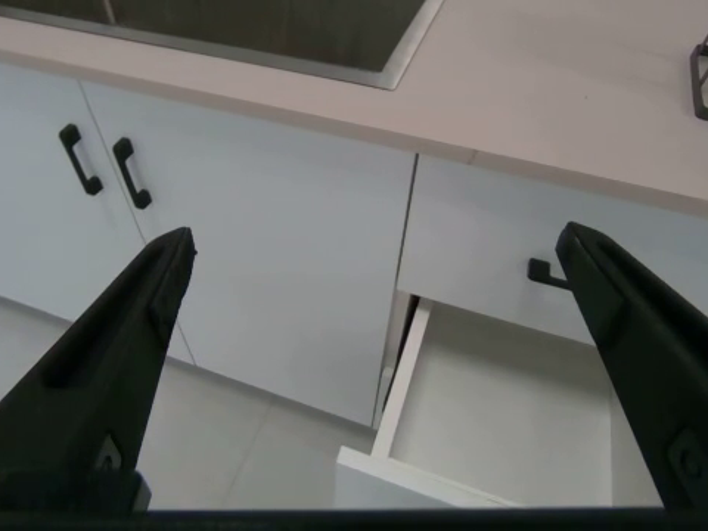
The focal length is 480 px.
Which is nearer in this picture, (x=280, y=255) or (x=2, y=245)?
(x=280, y=255)

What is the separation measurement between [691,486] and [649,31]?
704 mm

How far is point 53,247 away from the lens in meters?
0.80

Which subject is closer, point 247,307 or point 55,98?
point 55,98

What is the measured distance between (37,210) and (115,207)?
174 millimetres

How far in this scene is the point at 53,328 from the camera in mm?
1083

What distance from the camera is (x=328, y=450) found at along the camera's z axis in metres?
0.94

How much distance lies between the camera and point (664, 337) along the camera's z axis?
0.09m

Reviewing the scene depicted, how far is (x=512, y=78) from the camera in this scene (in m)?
0.51

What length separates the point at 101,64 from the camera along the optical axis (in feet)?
1.62

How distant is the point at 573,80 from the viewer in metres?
0.52

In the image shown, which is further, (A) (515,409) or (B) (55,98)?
(A) (515,409)

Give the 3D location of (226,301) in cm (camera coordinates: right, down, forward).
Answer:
(-20.2, 5.7, 74.7)

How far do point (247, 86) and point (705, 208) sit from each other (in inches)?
16.62

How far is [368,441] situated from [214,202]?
0.60 m

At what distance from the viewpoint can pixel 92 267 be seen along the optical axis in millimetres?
806

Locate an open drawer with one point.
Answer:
(424, 376)

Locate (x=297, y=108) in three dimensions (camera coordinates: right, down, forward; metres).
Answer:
(-0.054, -0.147, 0.449)
